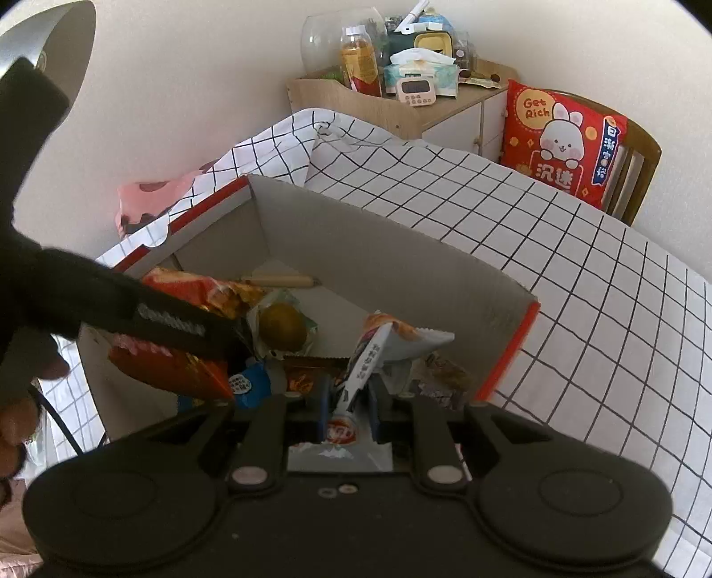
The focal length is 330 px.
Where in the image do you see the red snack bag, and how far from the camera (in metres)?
[169,365], 0.170 metres

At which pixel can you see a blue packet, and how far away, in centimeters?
[249, 385], 23.4 centimeters

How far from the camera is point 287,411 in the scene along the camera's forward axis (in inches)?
3.47

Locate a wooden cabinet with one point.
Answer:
(395, 117)

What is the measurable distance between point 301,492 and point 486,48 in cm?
115.5

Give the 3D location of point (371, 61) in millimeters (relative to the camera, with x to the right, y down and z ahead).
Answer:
(41, -459, 505)

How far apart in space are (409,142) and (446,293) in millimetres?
399

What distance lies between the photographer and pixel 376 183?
0.442m

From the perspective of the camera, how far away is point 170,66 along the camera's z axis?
42.6 centimetres

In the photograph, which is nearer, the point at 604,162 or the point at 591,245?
the point at 591,245

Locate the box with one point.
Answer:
(401, 249)

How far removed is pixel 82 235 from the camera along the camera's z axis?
463 millimetres

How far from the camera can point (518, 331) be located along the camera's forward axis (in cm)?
15.4

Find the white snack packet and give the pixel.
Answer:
(378, 351)

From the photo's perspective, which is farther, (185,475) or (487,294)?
(487,294)

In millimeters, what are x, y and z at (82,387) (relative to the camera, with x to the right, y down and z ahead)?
(-309, 98, 280)

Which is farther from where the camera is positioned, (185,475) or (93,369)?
(93,369)

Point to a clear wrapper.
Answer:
(283, 327)

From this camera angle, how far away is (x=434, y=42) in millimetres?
639

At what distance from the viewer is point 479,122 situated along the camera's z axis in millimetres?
661

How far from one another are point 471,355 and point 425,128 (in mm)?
447

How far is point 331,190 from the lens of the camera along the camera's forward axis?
448 mm

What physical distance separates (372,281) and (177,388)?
16.7cm
